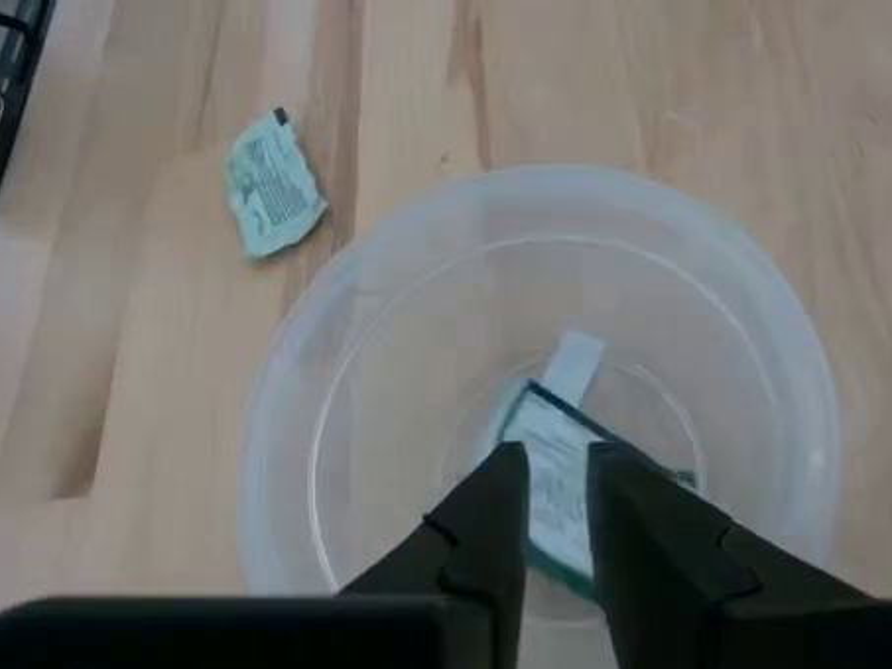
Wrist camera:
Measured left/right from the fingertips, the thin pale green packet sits 0.086m left.
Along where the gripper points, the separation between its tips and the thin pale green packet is 0.132m.
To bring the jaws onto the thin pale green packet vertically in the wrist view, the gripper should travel 0.030m up.
